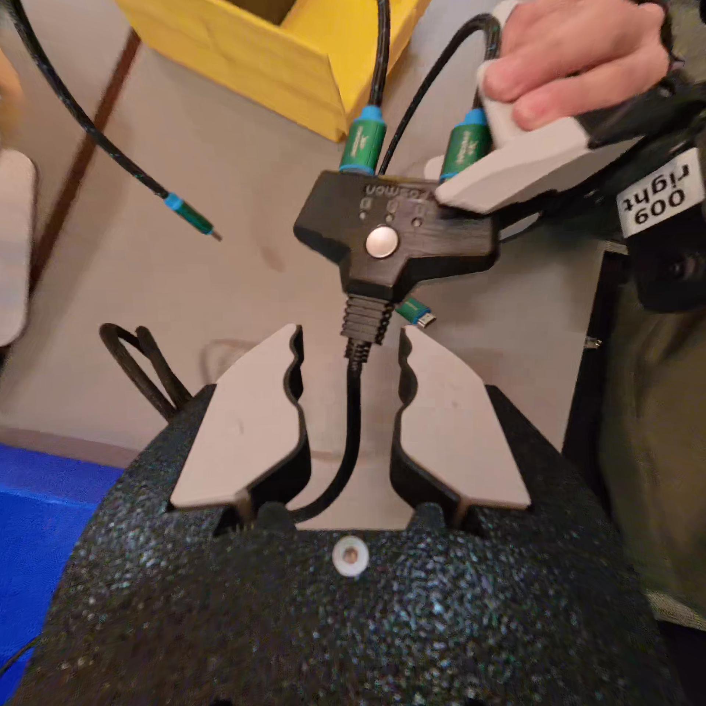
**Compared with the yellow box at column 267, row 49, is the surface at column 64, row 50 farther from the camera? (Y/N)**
Y

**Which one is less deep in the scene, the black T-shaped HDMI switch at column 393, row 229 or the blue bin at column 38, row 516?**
The black T-shaped HDMI switch

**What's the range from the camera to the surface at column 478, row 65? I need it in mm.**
About 347 millimetres

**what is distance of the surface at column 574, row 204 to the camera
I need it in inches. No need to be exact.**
About 7 inches

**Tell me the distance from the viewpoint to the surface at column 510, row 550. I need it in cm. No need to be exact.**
About 5 centimetres

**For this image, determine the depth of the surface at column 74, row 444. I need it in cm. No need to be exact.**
About 30 centimetres

